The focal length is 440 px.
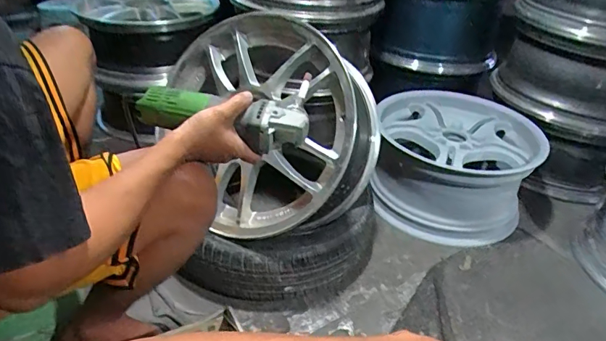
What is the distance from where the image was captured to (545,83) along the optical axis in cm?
134.4

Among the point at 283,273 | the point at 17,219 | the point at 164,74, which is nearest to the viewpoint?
the point at 17,219

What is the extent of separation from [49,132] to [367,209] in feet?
2.49

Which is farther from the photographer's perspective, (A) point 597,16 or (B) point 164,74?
(B) point 164,74

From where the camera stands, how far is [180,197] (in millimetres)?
604

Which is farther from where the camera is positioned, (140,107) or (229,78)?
(229,78)

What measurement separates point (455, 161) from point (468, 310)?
0.37m

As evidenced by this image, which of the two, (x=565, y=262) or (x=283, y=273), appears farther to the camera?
(x=565, y=262)

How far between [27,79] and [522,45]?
1.39 m

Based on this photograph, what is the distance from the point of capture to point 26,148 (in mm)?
396

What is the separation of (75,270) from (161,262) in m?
0.20

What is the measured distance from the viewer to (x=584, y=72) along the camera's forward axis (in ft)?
4.17

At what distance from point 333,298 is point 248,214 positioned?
10.92 inches

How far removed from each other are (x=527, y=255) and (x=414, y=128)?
45.8 centimetres

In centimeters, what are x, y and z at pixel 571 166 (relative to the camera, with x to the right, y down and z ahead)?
(82.4, -1.2, 135.7)

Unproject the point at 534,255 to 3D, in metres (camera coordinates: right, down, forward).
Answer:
(0.598, 0.218, 1.142)

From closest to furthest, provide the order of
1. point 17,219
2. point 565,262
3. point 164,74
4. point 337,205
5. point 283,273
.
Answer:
1. point 17,219
2. point 283,273
3. point 337,205
4. point 565,262
5. point 164,74

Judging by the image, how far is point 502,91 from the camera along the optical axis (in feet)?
4.84

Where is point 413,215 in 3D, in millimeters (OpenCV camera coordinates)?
(285, 115, 1140)

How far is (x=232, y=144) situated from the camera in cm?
62.9

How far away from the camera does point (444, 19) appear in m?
1.49

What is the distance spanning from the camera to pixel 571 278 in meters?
1.08

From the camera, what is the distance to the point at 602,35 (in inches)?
47.33
